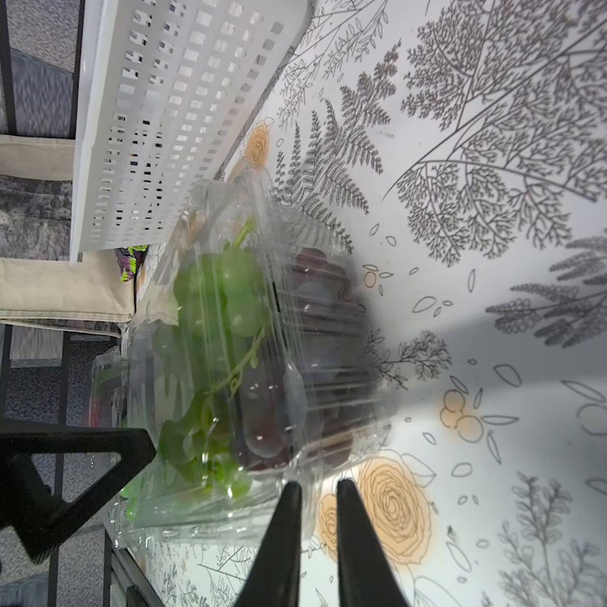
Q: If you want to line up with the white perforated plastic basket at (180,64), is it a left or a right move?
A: left
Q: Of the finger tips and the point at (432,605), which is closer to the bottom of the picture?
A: the point at (432,605)
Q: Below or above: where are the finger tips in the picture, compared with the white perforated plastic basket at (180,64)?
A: below
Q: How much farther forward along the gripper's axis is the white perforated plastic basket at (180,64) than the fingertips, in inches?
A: 6.8
